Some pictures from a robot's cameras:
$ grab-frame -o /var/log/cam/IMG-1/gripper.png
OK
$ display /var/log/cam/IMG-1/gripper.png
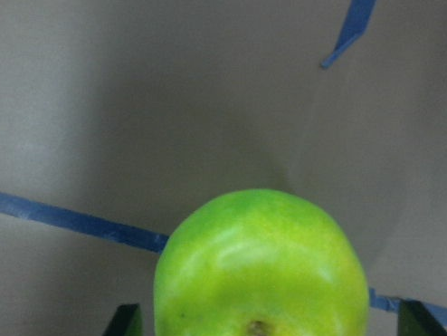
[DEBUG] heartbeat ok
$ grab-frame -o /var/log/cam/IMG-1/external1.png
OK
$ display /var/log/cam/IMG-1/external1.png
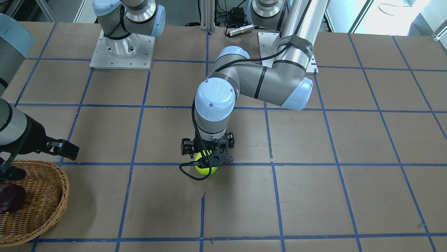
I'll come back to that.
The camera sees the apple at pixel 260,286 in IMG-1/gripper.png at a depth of 14 cm.
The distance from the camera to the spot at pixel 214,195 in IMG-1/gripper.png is 19 cm.
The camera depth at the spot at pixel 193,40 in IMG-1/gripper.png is 18 cm.
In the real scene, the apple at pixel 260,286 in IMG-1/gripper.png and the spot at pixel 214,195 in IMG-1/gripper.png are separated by 7 cm, point to point.
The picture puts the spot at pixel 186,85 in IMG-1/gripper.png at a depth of 18 cm.
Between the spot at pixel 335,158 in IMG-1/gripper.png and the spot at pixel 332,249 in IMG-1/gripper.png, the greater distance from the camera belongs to the spot at pixel 335,158 in IMG-1/gripper.png.
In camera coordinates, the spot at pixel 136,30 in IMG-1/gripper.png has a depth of 18 cm.
